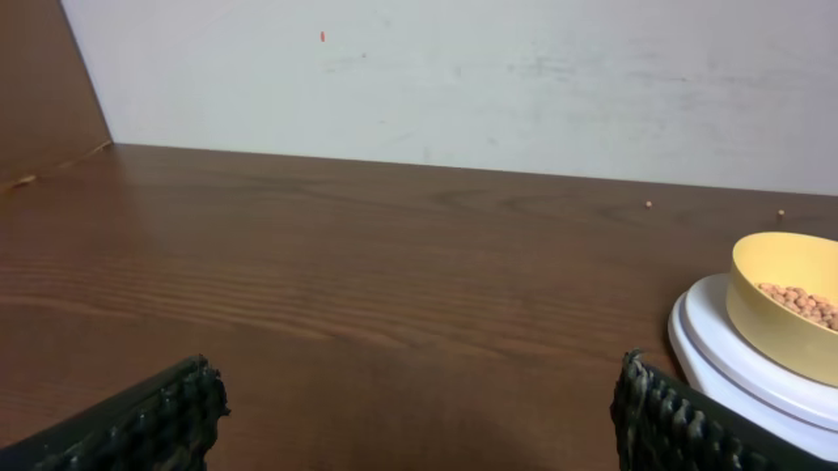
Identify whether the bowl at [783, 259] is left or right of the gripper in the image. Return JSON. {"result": "right"}
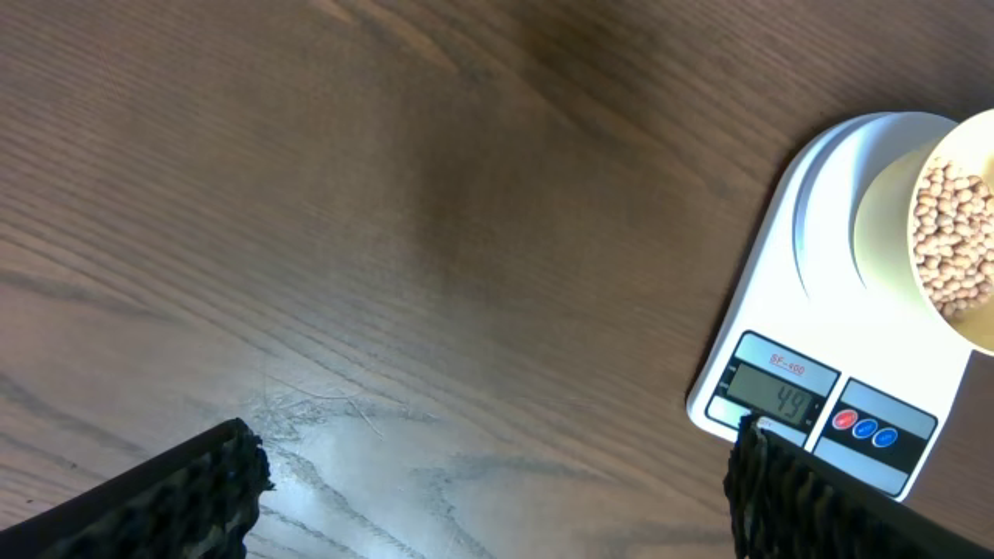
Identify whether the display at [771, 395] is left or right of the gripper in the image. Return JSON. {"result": "right"}
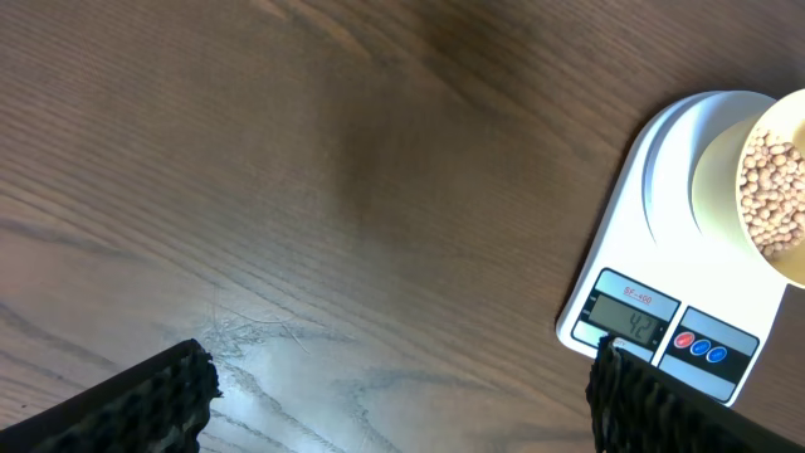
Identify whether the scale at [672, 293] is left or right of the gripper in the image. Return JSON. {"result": "right"}
